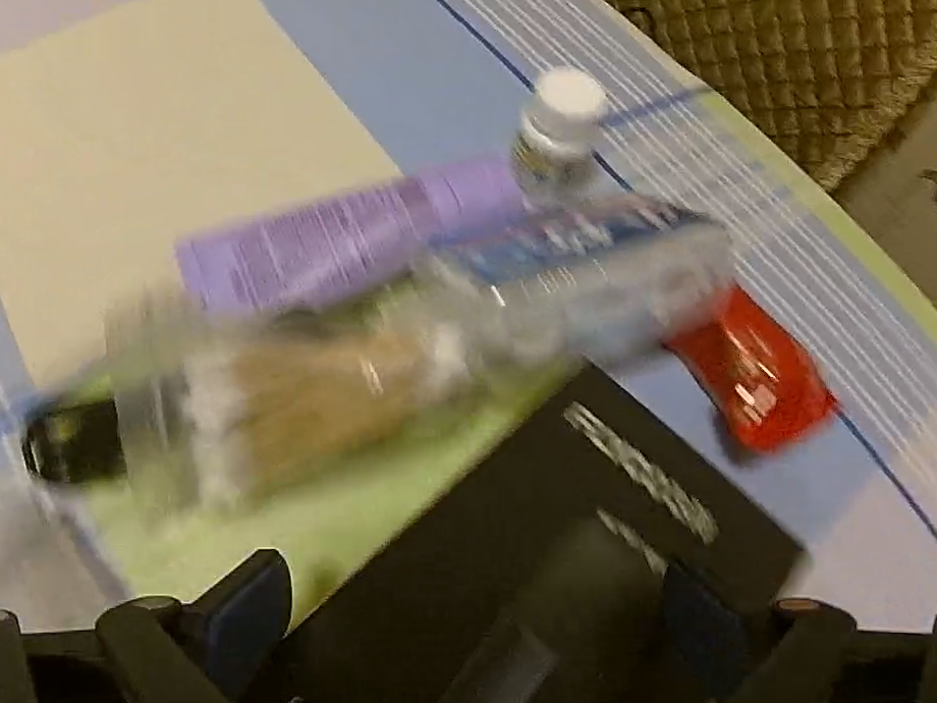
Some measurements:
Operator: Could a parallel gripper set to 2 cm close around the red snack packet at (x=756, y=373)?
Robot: Nope
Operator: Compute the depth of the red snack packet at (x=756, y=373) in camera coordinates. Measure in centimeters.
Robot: Its depth is about 21.7 cm.
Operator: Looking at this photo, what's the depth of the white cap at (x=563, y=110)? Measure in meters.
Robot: The camera is 0.236 m from the white cap at (x=563, y=110).
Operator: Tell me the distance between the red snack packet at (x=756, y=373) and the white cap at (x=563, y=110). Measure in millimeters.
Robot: Somewhere around 104 mm.
